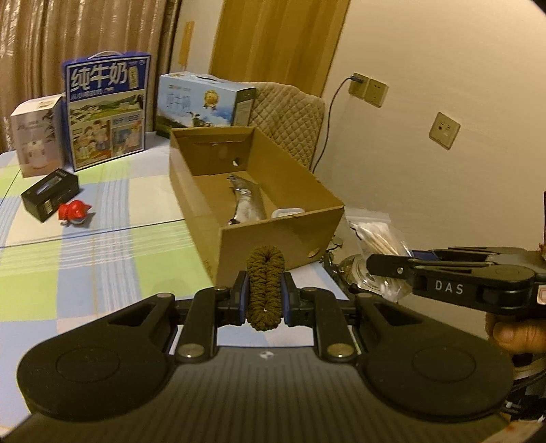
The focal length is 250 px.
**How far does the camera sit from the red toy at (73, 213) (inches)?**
14.9

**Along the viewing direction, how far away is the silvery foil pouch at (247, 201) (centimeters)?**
48.8

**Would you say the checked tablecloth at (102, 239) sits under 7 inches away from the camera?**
No.

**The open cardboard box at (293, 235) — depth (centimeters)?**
37.9

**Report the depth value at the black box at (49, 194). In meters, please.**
0.381

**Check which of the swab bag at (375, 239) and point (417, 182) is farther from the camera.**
point (417, 182)

